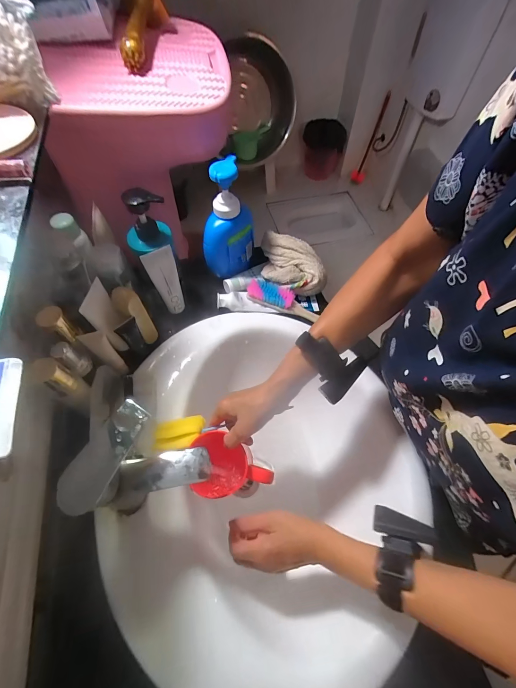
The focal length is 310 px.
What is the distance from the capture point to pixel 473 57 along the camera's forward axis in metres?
1.268

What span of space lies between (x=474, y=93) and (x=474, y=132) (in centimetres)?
163.0

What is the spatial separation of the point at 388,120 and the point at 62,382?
2.321m

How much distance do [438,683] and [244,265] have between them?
72.7cm

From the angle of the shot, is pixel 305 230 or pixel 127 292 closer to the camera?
pixel 127 292

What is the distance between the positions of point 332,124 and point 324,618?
240.0cm

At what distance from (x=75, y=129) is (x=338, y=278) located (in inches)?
64.68

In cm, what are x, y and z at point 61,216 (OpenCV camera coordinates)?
(-31.0, -20.2, 49.0)

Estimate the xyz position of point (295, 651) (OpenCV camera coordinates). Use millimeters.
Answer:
(44, 365, 367)

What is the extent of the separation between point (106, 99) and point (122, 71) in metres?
0.063

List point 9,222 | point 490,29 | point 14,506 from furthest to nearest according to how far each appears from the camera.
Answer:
point 490,29 > point 14,506 > point 9,222

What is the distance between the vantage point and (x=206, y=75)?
18.10 inches

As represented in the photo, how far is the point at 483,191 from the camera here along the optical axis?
0.760ft

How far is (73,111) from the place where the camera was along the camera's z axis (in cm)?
39.3

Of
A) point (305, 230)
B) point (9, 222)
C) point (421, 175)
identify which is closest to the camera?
point (9, 222)

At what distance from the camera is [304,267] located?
1.929 feet

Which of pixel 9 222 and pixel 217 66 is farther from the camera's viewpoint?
pixel 217 66

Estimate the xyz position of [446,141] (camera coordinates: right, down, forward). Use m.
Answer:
(0.917, -0.988, 1.510)

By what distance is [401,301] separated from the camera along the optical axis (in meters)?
0.370

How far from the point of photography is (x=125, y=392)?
0.487m

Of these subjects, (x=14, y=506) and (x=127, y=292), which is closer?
(x=14, y=506)

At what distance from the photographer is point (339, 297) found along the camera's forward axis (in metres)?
0.378

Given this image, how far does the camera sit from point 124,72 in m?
0.431
